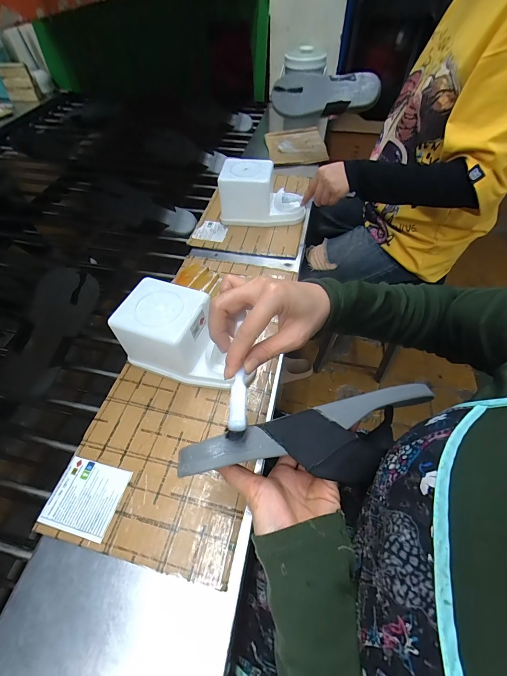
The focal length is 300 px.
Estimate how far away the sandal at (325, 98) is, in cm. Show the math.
Edges: (270, 95), (379, 95)
Physical size ≈ 27.1 cm
Size in pixels = 379 − 270 = 109 px
Distance from the camera = focal length × physical size / size in pixels = 300 × 27.1 / 109 = 74.6 cm
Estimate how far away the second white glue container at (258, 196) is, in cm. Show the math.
Edges: (219, 195), (302, 196)
Physical size ≈ 18.5 cm
Size in pixels = √((302 − 219)² + (196 − 195)²) = 83 px
Distance from the camera = focal length × physical size / size in pixels = 300 × 18.5 / 83 = 66.9 cm
